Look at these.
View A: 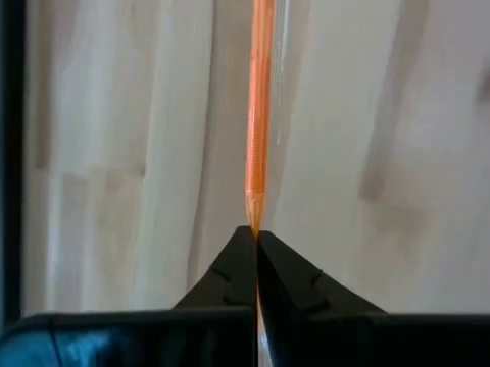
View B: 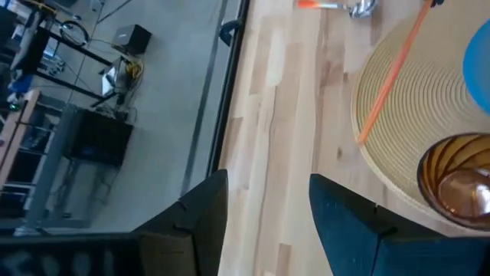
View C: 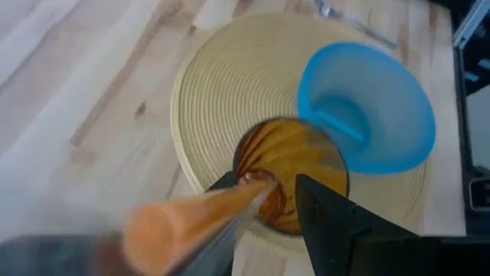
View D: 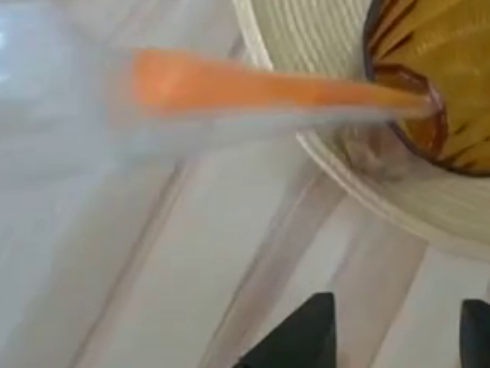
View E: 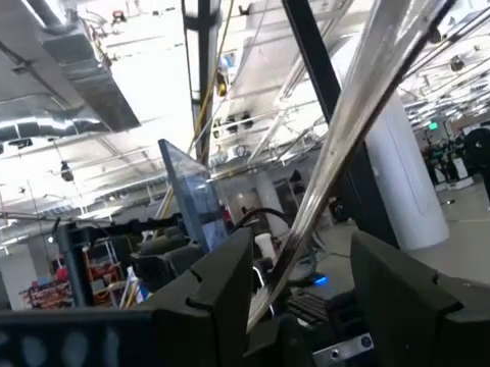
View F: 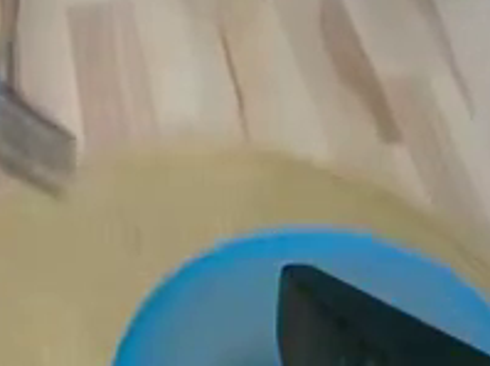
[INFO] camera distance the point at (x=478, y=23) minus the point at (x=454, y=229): 9.0 centimetres
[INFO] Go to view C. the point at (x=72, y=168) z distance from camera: 25.1 centimetres
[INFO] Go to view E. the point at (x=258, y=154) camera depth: 541.0 centimetres
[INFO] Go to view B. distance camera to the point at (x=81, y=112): 229.8 centimetres
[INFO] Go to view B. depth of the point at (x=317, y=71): 49.0 centimetres
